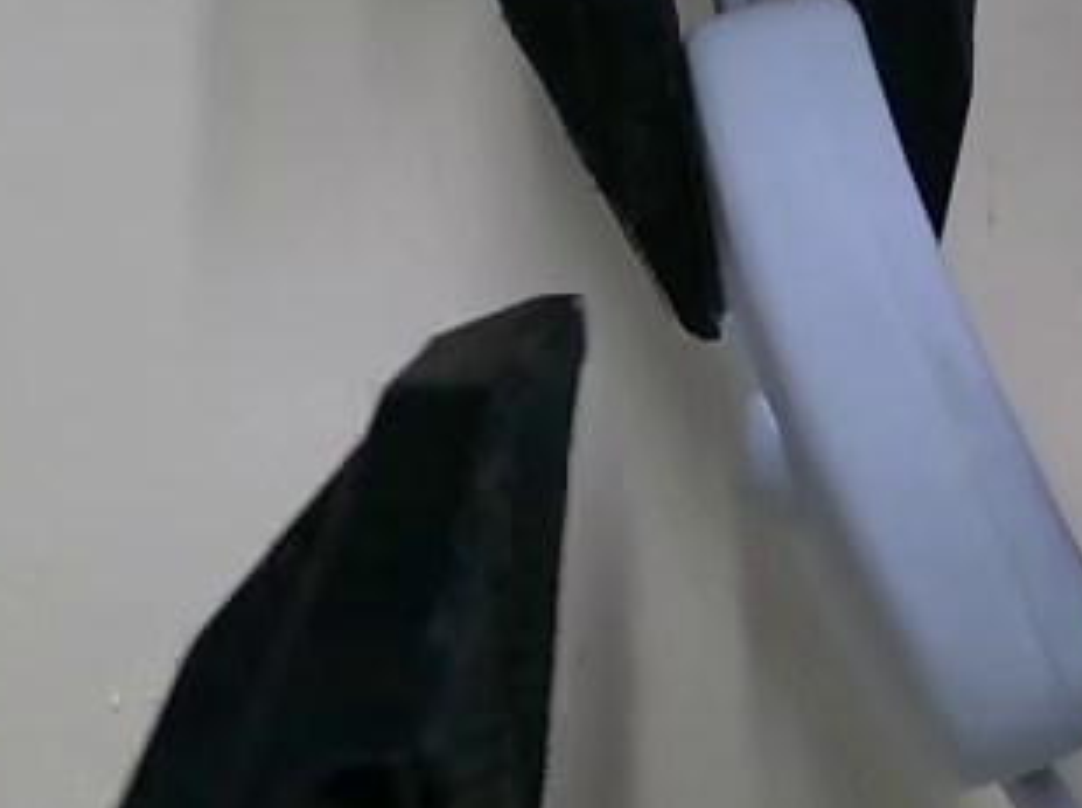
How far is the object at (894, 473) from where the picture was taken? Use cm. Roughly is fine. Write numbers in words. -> nine centimetres
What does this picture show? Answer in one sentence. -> It shows a close-up of black, pointed gripper fingers and a smooth white object with rounded edges against a pale surface.
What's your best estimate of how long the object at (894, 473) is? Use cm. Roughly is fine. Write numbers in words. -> five centimetres
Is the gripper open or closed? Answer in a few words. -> It looks at least partly open.
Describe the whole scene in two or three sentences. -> Black, tapered gripper fingers reach in over a plain, pale surface. On the right is a smooth, elongated white object with rounded edges, lying at a slant with dark pointed pieces on both sides of its upper part. The picture is a little blurry, and a few small specks are visible on the surface.
